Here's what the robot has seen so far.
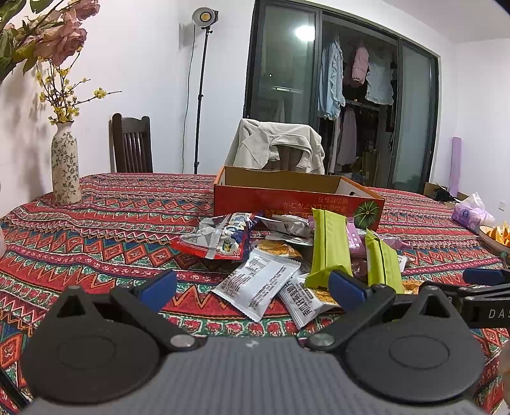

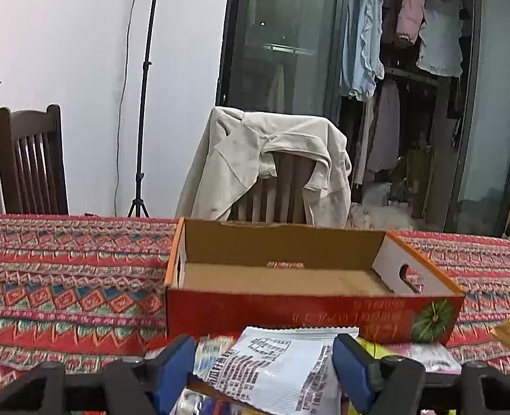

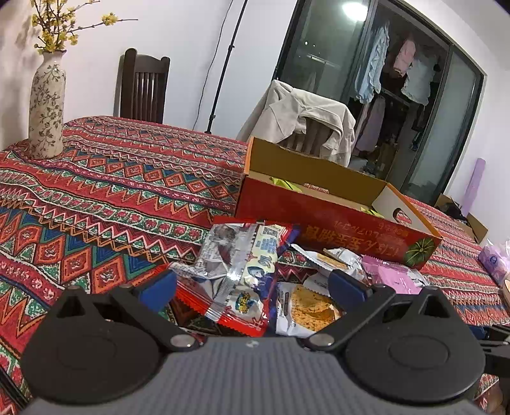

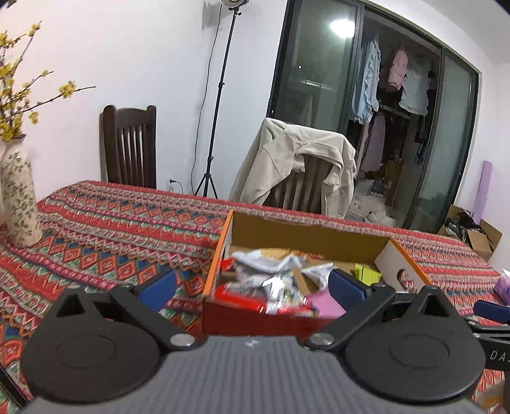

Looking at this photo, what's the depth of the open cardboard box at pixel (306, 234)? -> approximately 426 mm
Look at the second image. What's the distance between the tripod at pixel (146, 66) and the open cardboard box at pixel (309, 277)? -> approximately 1535 mm
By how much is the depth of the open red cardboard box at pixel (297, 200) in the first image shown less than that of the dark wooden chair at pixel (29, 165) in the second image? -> 500 mm
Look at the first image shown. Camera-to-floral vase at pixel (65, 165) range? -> approximately 402 mm
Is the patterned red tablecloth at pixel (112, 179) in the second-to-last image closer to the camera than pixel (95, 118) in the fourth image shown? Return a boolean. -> true
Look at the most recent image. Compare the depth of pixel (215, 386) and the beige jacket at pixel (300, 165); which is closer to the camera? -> pixel (215, 386)
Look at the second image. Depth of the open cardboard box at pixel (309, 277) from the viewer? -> approximately 553 mm
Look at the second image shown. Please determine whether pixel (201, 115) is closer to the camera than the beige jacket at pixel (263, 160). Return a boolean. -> false
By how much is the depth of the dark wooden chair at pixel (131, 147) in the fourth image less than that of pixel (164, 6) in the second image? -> 851 mm
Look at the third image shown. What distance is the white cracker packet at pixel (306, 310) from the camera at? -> approximately 180 mm
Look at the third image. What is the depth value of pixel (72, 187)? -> approximately 256 mm
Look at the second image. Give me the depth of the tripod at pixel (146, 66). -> approximately 1713 mm
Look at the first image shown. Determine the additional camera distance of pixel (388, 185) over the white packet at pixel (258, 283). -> approximately 2244 mm
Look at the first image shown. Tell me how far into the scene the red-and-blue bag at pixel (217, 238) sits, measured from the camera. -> approximately 282 mm
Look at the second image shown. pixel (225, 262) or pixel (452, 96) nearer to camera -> pixel (225, 262)
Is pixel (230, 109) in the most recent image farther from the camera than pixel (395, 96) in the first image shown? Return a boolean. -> false
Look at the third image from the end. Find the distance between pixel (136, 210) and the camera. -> approximately 1895 mm
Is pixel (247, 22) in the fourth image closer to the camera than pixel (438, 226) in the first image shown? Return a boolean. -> false
